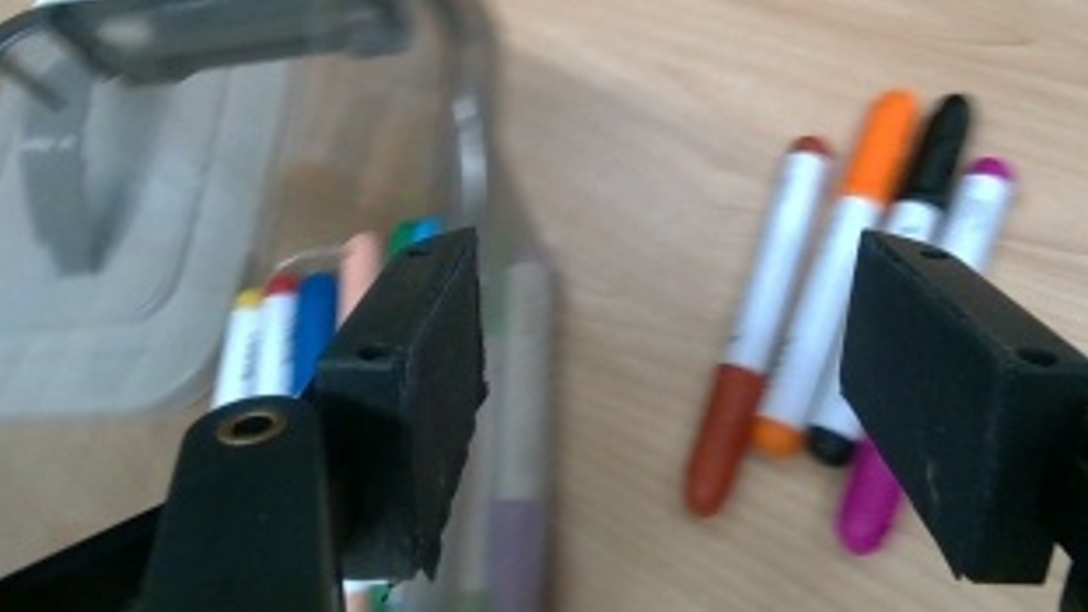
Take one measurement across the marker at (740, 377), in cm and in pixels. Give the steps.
Physical size: about 13.4 cm
Endpoints: (699, 511), (815, 137)
Size in pixels = sqrt((815 - 699)^2 + (511 - 137)^2) = 392 px
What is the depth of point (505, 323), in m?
0.263
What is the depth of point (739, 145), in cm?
29.0
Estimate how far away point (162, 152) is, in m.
0.350
